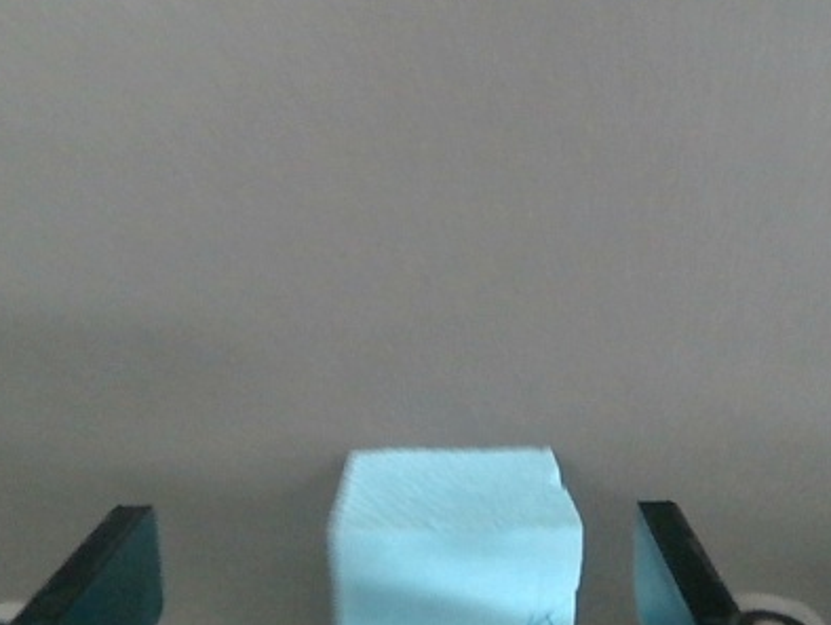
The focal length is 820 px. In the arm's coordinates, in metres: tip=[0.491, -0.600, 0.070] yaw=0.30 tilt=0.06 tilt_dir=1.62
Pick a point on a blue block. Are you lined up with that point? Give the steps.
Blue block: at (452, 543)
Where the gripper would land: (412, 463)
Error right in the picture ≈ 0.011 m
Error up in the picture ≈ -0.012 m
Picture right, in the arm's axes = (cos(yaw), sin(yaw)) = (cos(0.30), sin(0.30)) = (0.955, 0.296)
Picture up, in the arm's axes = (-sin(yaw), cos(yaw)) = (-0.296, 0.955)
Move = error right × picture right + error up × picture up = 0.011 × (0.955, 0.296) + (-0.012) × (-0.296, 0.955) = (0.014, -0.008) m
New position = tip + move = (0.491, -0.600) + (0.014, -0.008) = (0.505, -0.608) m
Length of the move = √(0.014² + (-0.008)²) = 0.016 m
Lined up (within 0.02 m)? 0.016 < 0.02, so yes
